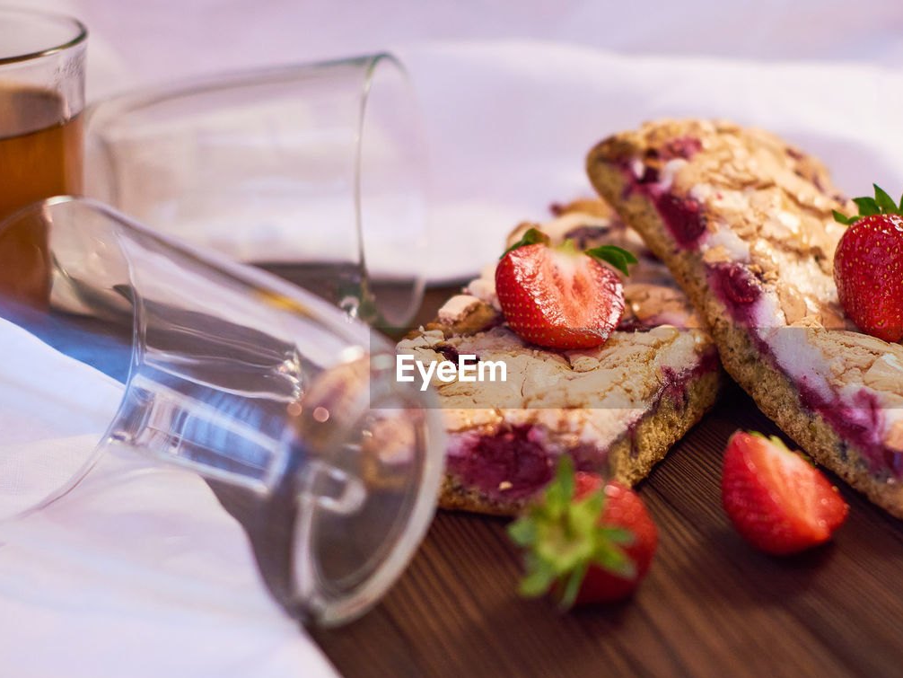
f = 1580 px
Is the glass tumbler located at 280,176 less than 70 cm away from where the picture was taken? Write 1 for yes and 0 for no.
=> 1
How far away does the green strawberry stem located at 567,541 sit from the point where this was shot?
=> approx. 30.1 cm
What's the camera depth reading for the whole strawberry located at 889,266?
=> approx. 36.8 cm
Find the depth of the spot at pixel 697,555.
=> approx. 33.8 cm
Could you work out the distance between the green strawberry stem located at 567,541 and the glass tumbler located at 280,176?
=> approx. 18.4 cm
What's the depth of the spot at pixel 187,293 in this frame?
=> approx. 33.1 cm
